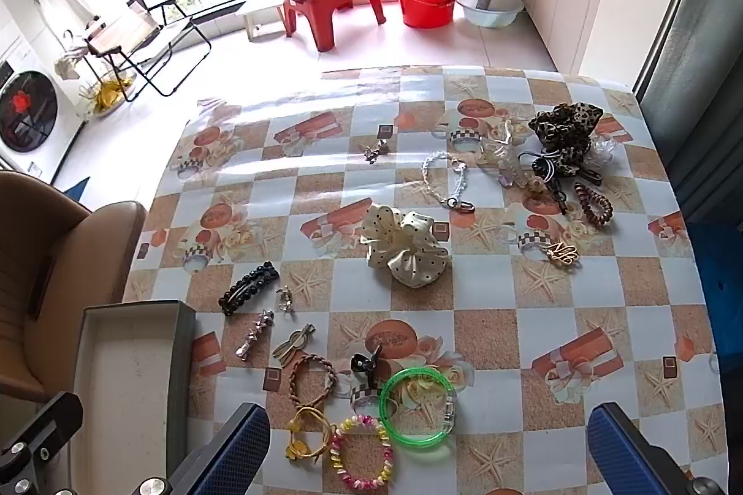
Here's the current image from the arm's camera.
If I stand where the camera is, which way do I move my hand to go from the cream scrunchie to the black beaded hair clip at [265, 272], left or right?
left
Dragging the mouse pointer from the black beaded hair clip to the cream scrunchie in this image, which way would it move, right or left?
right
